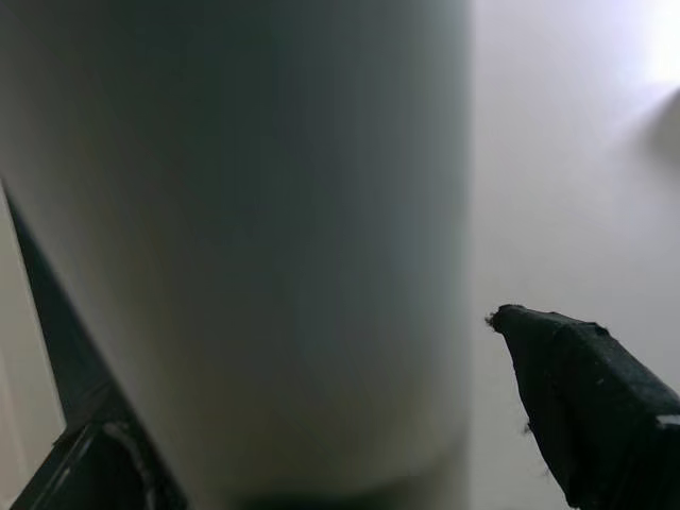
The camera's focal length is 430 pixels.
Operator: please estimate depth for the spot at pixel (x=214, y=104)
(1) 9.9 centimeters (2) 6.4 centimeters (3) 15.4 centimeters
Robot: 2
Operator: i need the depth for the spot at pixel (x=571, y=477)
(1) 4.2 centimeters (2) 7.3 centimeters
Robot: 2
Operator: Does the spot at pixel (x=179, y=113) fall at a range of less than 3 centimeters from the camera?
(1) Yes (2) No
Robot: 2
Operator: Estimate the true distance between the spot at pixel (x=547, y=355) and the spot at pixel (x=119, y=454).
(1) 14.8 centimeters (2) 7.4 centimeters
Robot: 2
